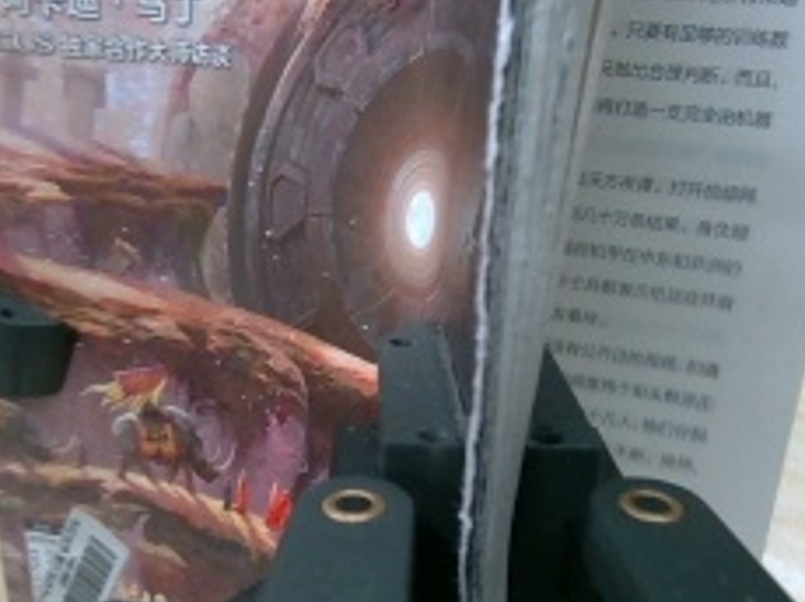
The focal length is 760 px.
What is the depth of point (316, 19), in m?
0.119
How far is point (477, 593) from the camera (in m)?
0.073
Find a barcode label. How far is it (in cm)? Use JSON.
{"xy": [92, 551], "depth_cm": 18.9}
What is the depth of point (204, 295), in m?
0.159
